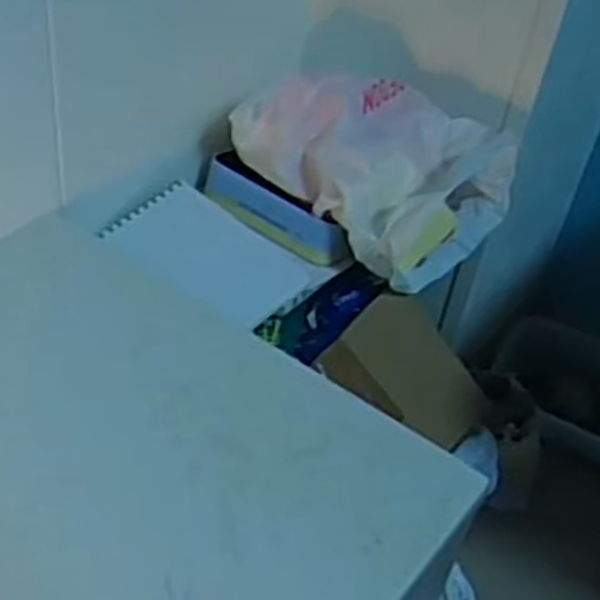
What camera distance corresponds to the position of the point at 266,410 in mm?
771

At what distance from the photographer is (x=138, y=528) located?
67.3 centimetres

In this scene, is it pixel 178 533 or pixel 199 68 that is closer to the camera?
pixel 178 533

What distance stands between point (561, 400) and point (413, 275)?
1.841 feet

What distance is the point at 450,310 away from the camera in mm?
1278

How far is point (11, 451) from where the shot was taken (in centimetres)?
70.8

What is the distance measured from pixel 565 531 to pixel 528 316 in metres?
0.38

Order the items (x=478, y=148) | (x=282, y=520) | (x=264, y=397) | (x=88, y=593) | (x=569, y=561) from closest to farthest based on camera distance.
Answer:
(x=88, y=593) < (x=282, y=520) < (x=264, y=397) < (x=478, y=148) < (x=569, y=561)

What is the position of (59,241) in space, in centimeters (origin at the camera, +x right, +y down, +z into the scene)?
(-25.3, -6.2, 96.7)

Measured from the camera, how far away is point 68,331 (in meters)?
0.81

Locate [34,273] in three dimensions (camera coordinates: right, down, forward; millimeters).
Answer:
(-256, -25, 880)

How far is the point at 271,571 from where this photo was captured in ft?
2.17

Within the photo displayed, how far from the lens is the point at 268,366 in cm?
80.5

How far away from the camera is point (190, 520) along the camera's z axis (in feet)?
2.25

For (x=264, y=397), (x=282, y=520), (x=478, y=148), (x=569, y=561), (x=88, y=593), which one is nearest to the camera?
(x=88, y=593)

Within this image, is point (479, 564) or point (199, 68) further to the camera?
point (479, 564)

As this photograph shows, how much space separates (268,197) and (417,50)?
0.780 feet

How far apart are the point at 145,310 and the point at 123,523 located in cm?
23.3

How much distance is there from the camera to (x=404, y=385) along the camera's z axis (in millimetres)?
1053

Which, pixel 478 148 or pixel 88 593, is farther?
pixel 478 148

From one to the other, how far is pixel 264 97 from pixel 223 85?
0.372 ft

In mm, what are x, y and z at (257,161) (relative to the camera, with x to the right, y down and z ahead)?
(-49, -157, 1050)

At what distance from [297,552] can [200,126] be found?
0.57 m
